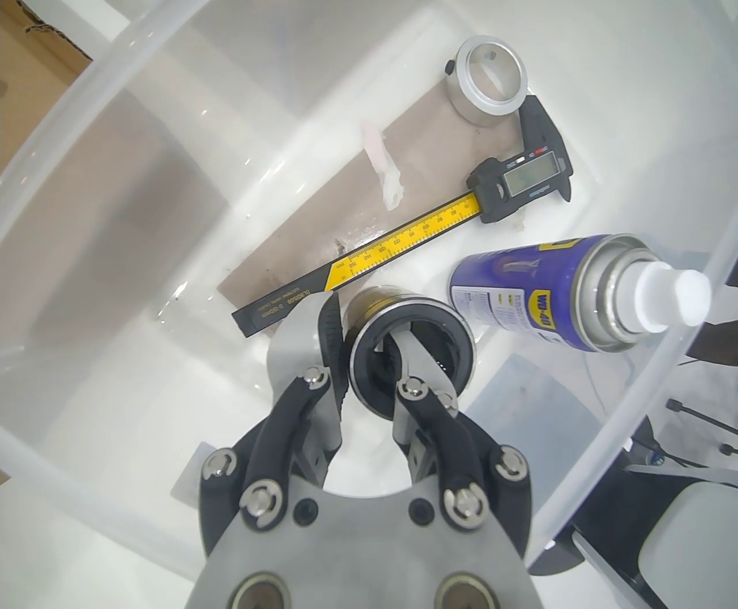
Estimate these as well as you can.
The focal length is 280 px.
Question: From the camera, how far is point column 140, row 450? In centimetres, please. Leave out the unit.
Answer: 15.8

Question: Find the depth of point column 423, row 535. In centimetres, please. Leave out the unit.
Answer: 5.4

Question: How far from point column 102, row 358 is point column 282, row 450? In centimetres, please. Leave out the unit.
Answer: 14.8

Question: What is the Euclidean distance between point column 423, row 535 and point column 471, row 184? In centimetres, please. Leave out the unit.
Answer: 17.4

Question: Which is the far one, point column 282, row 450 or point column 102, row 358?
Answer: point column 102, row 358

Question: Of the two, point column 523, row 361 and point column 629, row 405, which one is farther back?
Answer: point column 523, row 361

Question: What distance separates point column 471, row 184 from the camera? In centimetres, please. Leave out the unit.
Answer: 16.4

Question: Q: distance between point column 629, row 405 and point column 523, row 361? In centimetres, please. Leave out the unit.
Answer: 9.5

